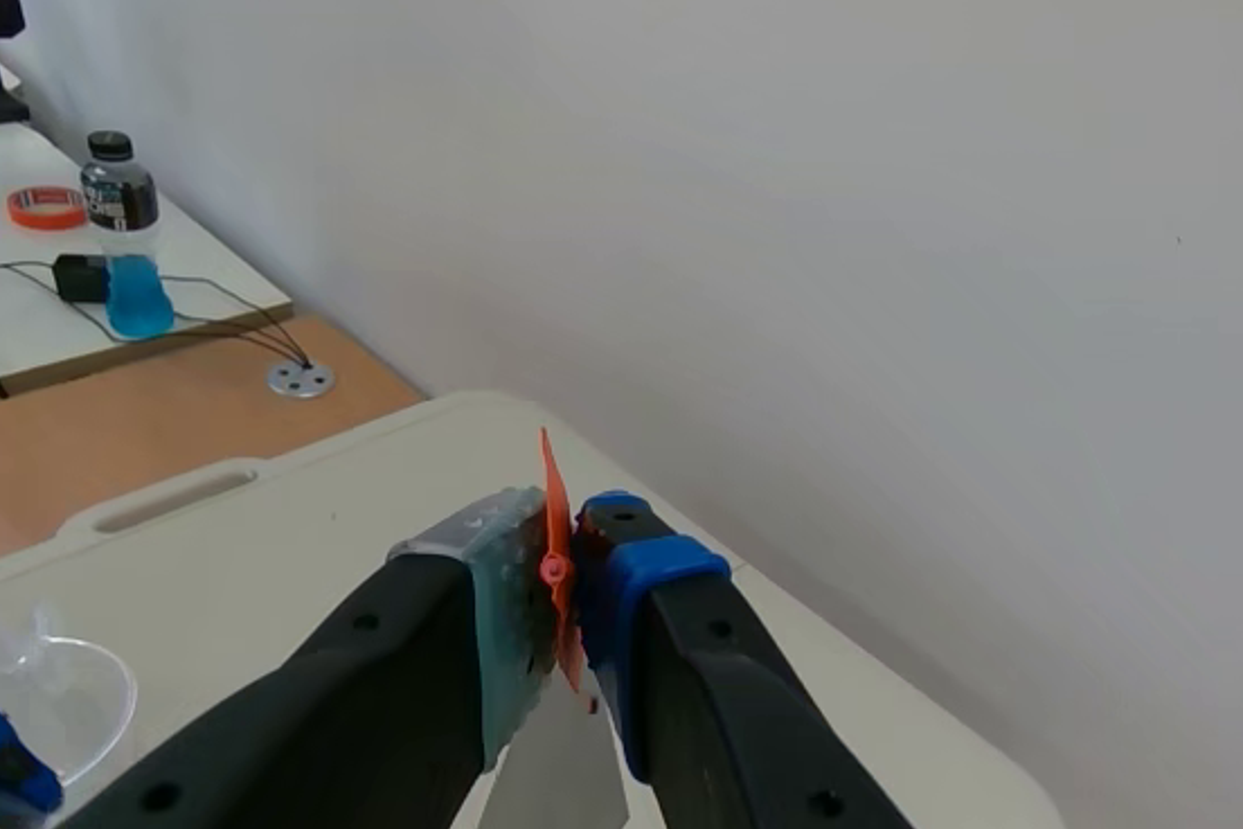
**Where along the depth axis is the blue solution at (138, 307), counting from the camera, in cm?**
approximately 100.1 centimetres

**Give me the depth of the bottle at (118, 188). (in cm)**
approximately 89.9 centimetres

